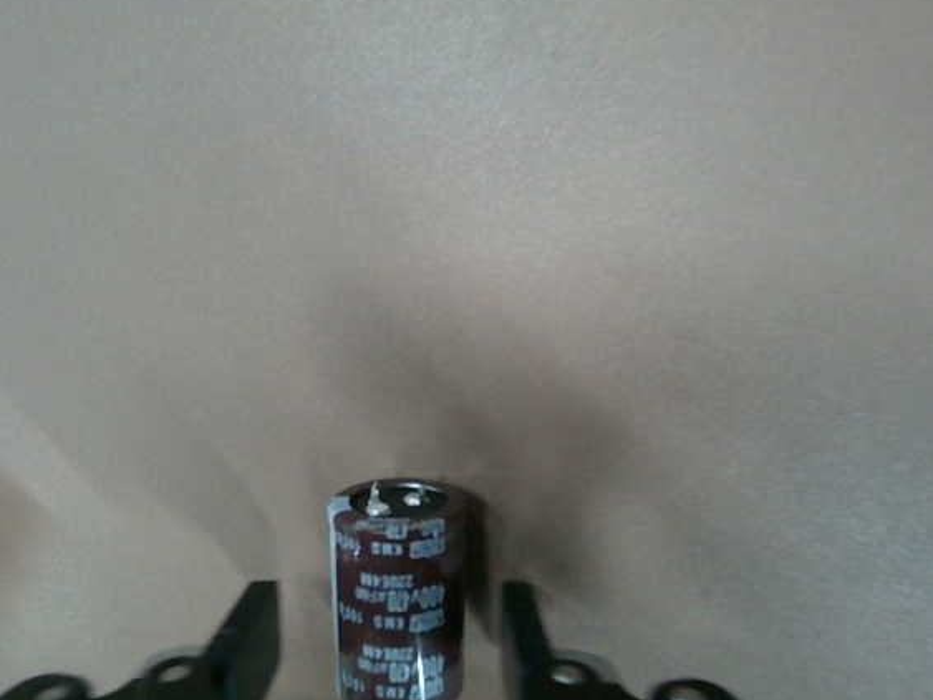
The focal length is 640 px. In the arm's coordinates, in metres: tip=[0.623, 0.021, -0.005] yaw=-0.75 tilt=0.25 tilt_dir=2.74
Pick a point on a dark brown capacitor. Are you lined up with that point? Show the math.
Dark brown capacitor: at (400, 602)
Spot straight below the gripper: (387, 636)
Gap right in the picture ≈ 0.013 m
Gap up in the picture ≈ 0.027 m
Picture right, in the arm's axes = (cos(yaw), sin(yaw)) = (cos(-0.75), sin(-0.75)) = (0.732, -0.682)
Picture up, in the arm's axes = (-sin(yaw), cos(yaw)) = (0.682, 0.732)
Move = gap right * picture right + gap up * picture up = 0.013 * (0.732, -0.682) + 0.027 * (0.682, 0.732) = (0.028, 0.011) m
Goal = tip + move = (0.623, 0.021) + (0.028, 0.011) = (0.651, 0.032) m
Distance to move = sqrt(0.028^2 + 0.011^2) = 0.030 m
Lined up (within 0.02 m)? 0.030 >= 0.02, so no
